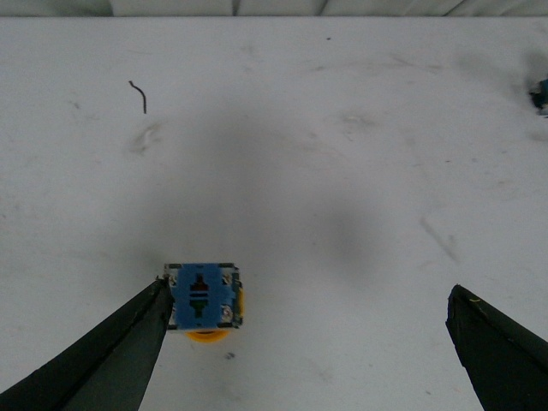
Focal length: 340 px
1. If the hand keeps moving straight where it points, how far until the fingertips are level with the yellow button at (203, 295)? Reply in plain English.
The axial distance from the jaws to the yellow button at (203, 295) is 3.5 centimeters.
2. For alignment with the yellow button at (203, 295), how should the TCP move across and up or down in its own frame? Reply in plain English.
To line the gripper up with the yellow button at (203, 295) in its own frame, it should move 4.1 centimeters to the left and 4.0 centimeters down.
